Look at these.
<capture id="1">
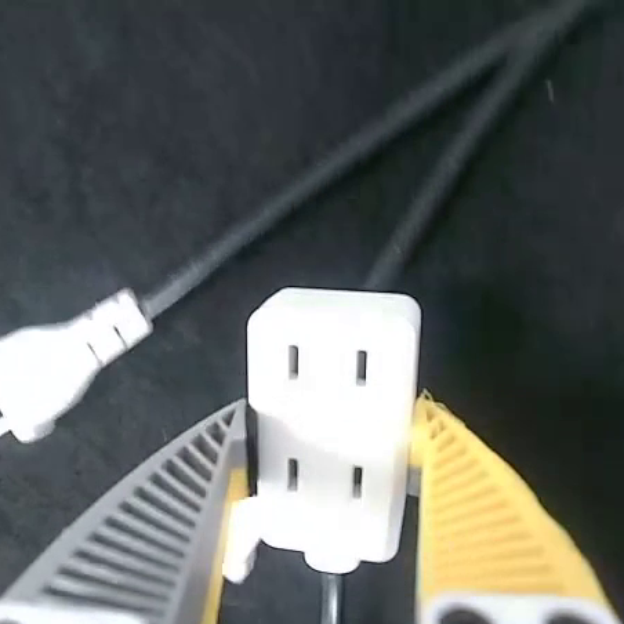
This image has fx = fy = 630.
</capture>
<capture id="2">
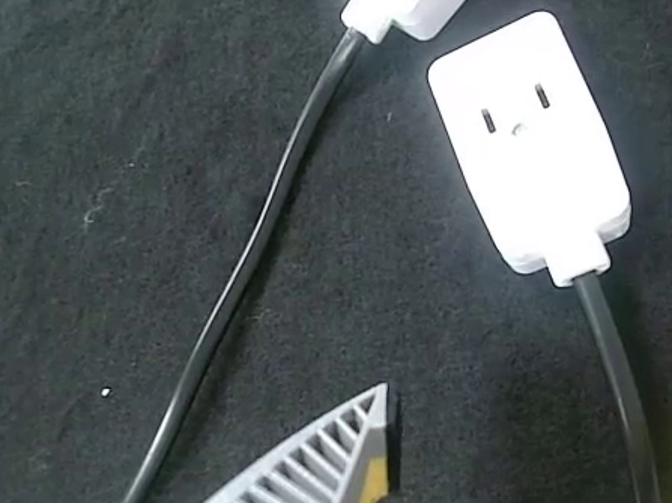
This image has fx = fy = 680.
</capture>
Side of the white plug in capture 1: left.
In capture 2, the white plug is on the right.
